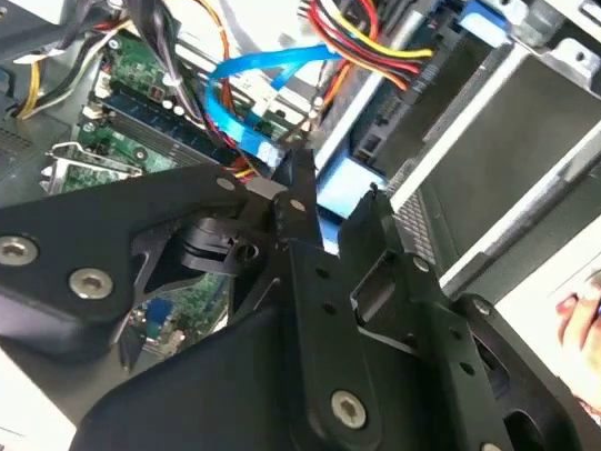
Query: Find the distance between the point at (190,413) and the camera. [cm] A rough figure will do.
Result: Somewhere near 6 cm.
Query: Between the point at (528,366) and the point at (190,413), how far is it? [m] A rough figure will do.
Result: Roughly 0.08 m in a straight line.
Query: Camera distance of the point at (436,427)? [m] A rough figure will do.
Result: Maybe 0.07 m.
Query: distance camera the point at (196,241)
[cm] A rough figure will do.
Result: I'd estimate 10 cm.
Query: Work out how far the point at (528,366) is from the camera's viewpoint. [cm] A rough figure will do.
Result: Close to 10 cm.
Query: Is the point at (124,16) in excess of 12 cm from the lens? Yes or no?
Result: yes
